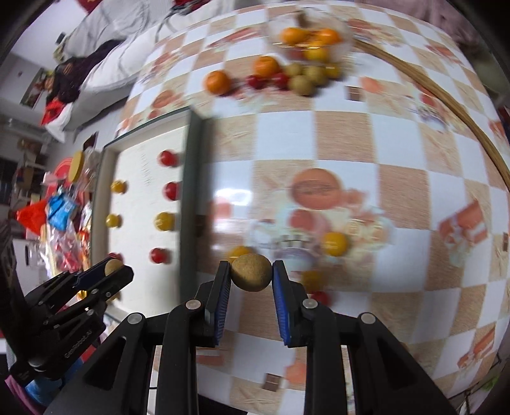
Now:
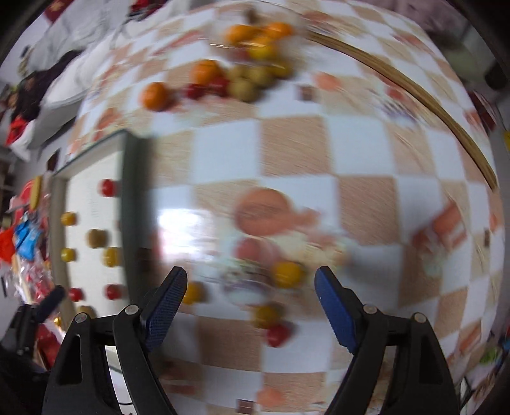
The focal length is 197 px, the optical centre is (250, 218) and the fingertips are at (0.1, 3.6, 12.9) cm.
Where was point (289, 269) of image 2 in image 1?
[337, 239]
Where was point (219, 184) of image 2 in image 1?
[278, 161]
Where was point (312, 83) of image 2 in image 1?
[358, 85]
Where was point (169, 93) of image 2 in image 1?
[231, 81]
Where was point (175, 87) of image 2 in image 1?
[237, 76]
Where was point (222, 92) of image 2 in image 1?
[281, 85]
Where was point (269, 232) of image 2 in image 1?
[321, 206]
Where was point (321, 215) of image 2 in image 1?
[365, 196]
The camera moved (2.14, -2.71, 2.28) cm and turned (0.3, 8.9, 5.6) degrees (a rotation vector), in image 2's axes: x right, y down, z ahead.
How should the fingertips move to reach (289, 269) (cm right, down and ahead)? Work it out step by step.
Match in image 1: (337, 239)
Lens distortion: small
Corrected for the turn = (337, 239) rotated by (-0.3, -8.9, -5.6) degrees = (304, 232)
Parallax in y = 232 - 269 = -37 px
Pixels from centre = 232 - 218 = 14 px
Depth = (focal length · move down - pixels from centre · move ahead) / parallax = (197 · (-2.71) - 14 · 2.28) / (-37) = (-533.87 - 31.92) / (-37) = -565.79 / (-37) = 15.3 cm
Right of the camera ≈ 3.2 cm
Down from the camera ≈ 4.1 cm
Offset = (right, down, depth) - fingertips = (3.2, 4.1, 15.3) - (0.1, 3.6, 12.9) = (3.1, 0.5, 2.4) cm
Between the fingers? no
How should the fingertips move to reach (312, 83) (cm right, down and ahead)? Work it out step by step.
Match in image 1: (358, 85)
Lens distortion: too large to triangulate
Depth by eye ≈ 16.8 cm
Right of the camera ≈ 6.7 cm
Down from the camera ≈ -14.5 cm
Offset = (right, down, depth) - fingertips = (6.7, -14.5, 16.8) - (0.1, 3.6, 12.9) = (6.6, -18.1, 3.9) cm
Between the fingers? no
